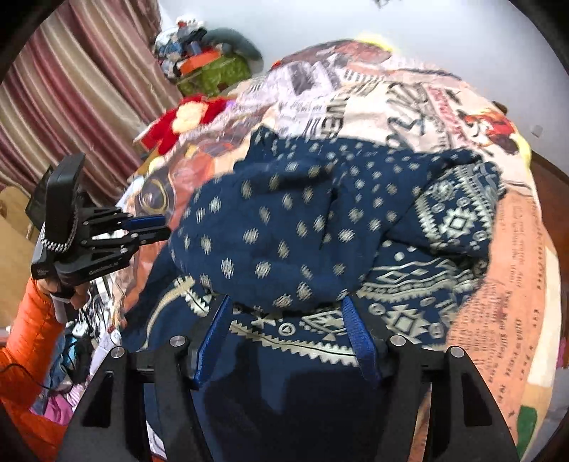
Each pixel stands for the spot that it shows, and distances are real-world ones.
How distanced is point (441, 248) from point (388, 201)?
0.072 m

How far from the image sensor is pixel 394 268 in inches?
7.36

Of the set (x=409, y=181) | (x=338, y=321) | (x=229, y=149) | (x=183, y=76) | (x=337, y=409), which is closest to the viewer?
(x=337, y=409)

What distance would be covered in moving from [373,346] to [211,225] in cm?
13.9

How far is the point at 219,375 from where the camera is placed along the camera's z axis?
130mm

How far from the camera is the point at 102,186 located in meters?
1.229

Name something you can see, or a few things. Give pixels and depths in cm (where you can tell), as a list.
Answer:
- printed bedspread (498, 249)
- garment (320, 227): 18.4 cm
- stuffed toy (185, 121): 55.8 cm

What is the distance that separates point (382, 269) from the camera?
7.50 inches

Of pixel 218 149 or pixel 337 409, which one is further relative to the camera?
pixel 218 149

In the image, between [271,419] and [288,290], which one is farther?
[288,290]

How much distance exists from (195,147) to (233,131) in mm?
101

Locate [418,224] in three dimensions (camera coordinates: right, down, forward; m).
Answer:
(0.130, -0.016, 0.189)

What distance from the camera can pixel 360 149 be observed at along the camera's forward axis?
10.68 inches

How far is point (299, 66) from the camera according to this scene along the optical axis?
0.537 metres

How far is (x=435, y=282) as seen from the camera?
0.510 ft

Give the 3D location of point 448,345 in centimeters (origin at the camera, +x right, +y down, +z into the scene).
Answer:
(13.0, 8.4, 12.4)

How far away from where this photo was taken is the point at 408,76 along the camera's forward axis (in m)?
0.411

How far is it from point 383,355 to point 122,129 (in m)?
1.897
